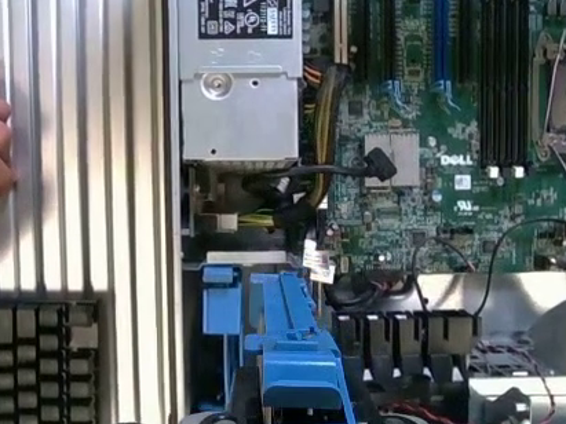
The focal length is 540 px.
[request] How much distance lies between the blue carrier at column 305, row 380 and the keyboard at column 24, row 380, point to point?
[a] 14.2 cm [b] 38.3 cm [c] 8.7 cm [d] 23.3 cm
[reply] [b]
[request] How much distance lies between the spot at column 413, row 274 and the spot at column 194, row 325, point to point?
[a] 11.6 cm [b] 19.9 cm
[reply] [b]
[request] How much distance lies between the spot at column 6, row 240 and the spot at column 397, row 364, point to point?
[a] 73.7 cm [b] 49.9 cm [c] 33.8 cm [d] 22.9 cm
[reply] [c]
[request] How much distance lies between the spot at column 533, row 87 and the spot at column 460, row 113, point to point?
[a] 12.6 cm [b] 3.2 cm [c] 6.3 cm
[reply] [c]
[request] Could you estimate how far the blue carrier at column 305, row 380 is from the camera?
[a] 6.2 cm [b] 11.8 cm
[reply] [b]
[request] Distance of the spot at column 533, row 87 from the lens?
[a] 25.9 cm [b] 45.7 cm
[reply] [b]
